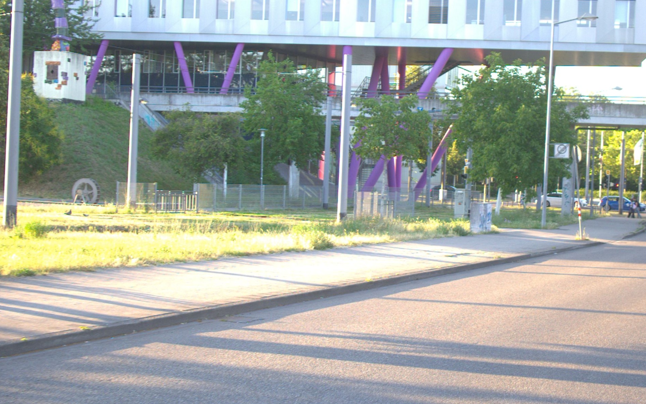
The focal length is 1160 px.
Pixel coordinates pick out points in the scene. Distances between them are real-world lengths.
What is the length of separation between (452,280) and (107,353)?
10.5 meters

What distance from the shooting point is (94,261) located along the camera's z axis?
17.8 metres

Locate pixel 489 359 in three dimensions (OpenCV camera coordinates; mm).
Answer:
(1512, 1427, 10596)

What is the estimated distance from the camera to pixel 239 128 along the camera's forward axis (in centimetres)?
6109

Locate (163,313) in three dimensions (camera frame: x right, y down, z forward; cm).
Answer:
(-177, 123, 1293)

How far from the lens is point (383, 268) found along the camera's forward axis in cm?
2059

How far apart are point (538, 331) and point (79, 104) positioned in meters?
62.8

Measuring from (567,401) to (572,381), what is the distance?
3.85 feet

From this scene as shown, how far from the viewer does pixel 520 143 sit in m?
53.4

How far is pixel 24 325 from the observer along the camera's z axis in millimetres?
11384

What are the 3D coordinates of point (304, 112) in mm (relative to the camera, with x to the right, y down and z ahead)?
(-1043, -5065, 66244)

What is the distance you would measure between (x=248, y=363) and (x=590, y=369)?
2.95 metres

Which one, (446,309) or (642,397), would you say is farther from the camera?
(446,309)

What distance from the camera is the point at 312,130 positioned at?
64.7 metres

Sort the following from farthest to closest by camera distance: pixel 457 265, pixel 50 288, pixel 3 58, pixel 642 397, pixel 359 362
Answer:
pixel 3 58
pixel 457 265
pixel 50 288
pixel 359 362
pixel 642 397

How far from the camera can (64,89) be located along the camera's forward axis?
7413cm

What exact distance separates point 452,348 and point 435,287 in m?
7.35

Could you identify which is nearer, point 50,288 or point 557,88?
point 50,288

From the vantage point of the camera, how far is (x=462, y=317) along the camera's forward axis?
46.5ft

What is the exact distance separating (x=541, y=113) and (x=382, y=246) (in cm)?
2769

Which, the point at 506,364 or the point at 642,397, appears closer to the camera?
the point at 642,397

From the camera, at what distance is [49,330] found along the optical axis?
1095cm

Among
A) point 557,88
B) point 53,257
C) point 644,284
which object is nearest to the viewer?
point 53,257
